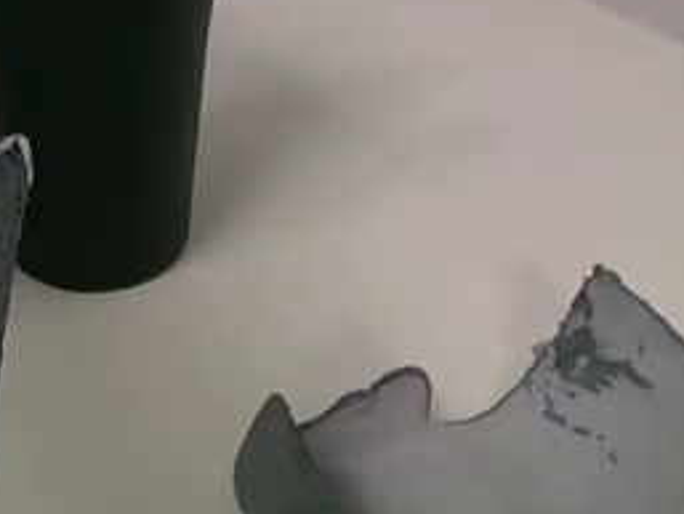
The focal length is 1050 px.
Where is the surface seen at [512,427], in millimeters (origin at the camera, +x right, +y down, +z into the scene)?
(43, 43, 283)

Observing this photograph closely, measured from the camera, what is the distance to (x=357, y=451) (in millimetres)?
270

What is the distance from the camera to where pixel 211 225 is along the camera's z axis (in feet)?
1.14

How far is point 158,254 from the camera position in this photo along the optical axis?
0.32 metres

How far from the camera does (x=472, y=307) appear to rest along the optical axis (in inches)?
12.71

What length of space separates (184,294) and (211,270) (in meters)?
0.01

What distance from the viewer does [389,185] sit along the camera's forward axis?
374 mm

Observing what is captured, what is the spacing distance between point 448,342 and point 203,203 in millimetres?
100

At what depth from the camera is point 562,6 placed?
0.53 meters

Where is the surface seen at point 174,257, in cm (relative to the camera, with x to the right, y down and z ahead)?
(-5.2, 0.0, 32.7)

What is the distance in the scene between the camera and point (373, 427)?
272mm

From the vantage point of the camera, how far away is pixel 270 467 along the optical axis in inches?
9.26

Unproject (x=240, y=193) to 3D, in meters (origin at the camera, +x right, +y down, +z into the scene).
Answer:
(-0.035, -0.022, 0.363)

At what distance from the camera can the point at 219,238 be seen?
0.34 meters
